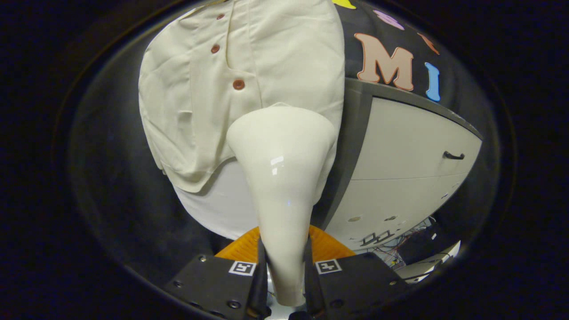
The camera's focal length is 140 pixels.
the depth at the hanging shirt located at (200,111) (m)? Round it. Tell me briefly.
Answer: The hanging shirt located at (200,111) sits 0.15 m from the camera.
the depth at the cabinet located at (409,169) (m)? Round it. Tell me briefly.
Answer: The cabinet located at (409,169) sits 0.18 m from the camera.
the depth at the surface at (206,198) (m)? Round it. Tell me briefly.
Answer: The surface at (206,198) sits 0.25 m from the camera.
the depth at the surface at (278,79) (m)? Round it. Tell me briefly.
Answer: The surface at (278,79) sits 0.13 m from the camera.
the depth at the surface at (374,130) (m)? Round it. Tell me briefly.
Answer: The surface at (374,130) sits 0.14 m from the camera.
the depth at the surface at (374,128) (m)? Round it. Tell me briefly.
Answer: The surface at (374,128) sits 0.14 m from the camera.
